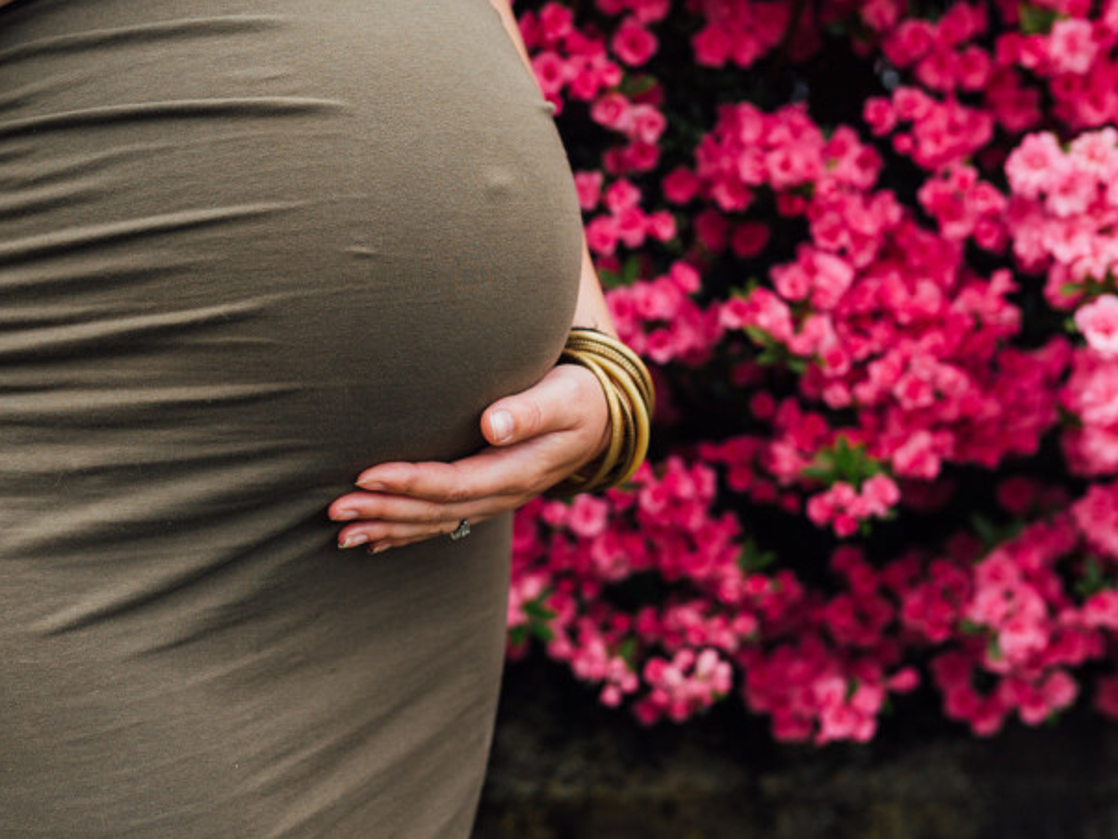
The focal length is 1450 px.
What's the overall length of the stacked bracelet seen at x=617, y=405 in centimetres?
7.7 cm
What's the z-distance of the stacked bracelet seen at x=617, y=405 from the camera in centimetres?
72.0 cm
